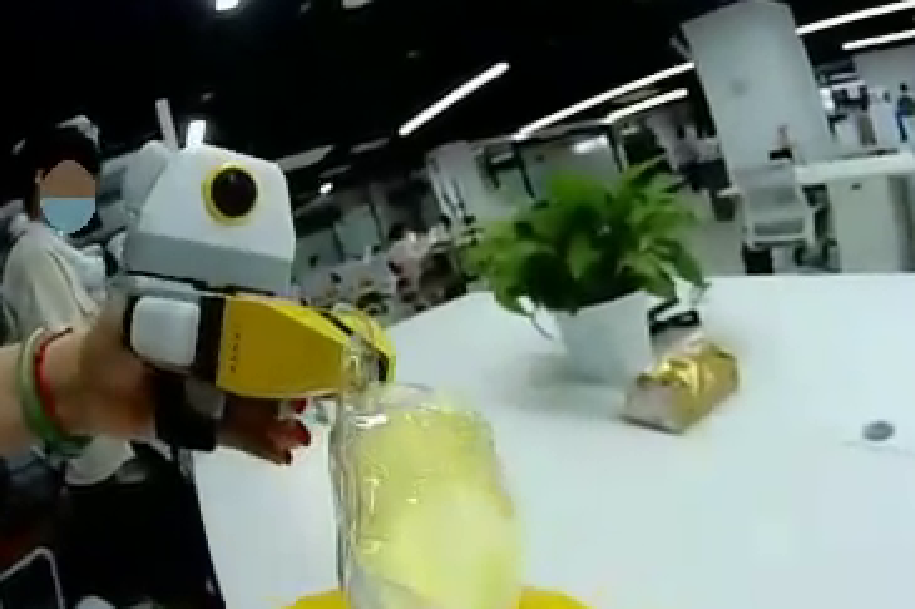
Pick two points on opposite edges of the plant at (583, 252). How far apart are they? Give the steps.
Actual size ≈ 18.4 cm
Edges: (573, 177), (590, 304)
Apparent size = √((590 − 573)² + (304 − 177)²) = 128 px
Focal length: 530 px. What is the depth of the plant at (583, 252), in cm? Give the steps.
Distance = focal length × actual size / apparent size = 530 × 18.4 / 128 = 76.2 cm
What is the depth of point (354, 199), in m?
5.44
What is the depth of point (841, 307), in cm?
72.1
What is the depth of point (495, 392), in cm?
94.1
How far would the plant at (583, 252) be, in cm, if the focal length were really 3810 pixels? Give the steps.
Distance = focal length × actual size / apparent size = 3810 × 18.4 / 128 = 547.7 cm
